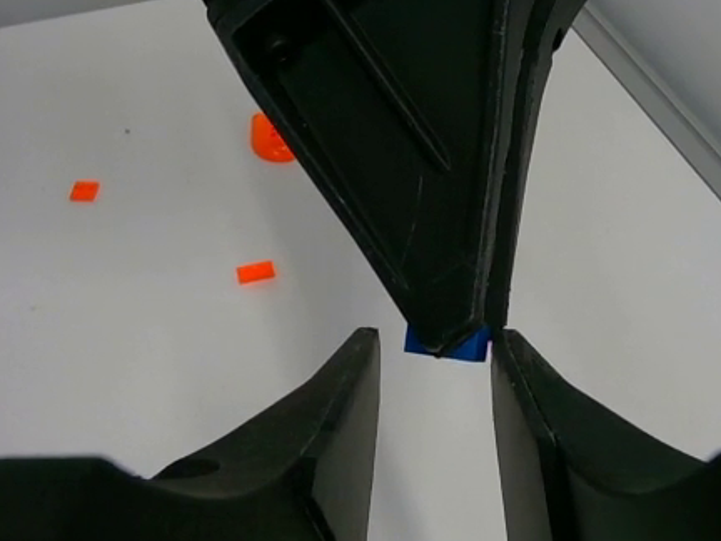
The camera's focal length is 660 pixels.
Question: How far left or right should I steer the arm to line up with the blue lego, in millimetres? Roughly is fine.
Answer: 8 right

